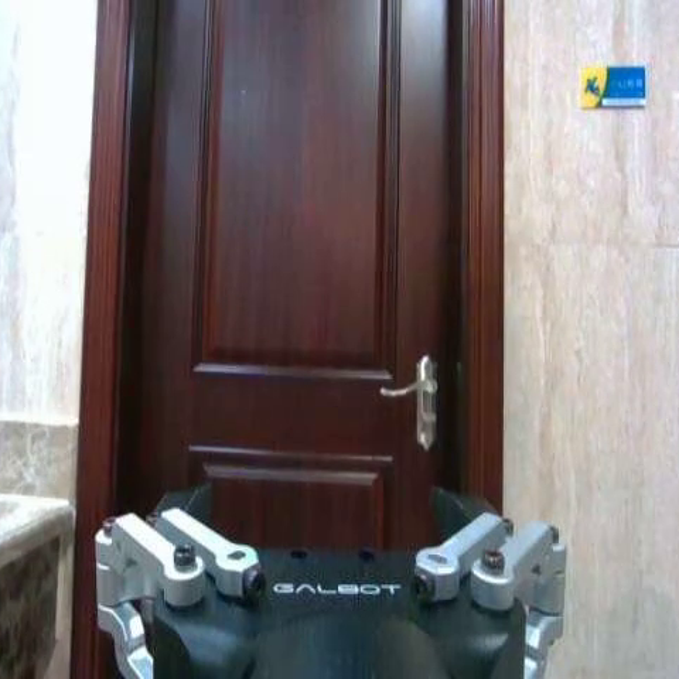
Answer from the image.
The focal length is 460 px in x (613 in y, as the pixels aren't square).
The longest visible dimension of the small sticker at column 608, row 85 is 12.3 centimetres.
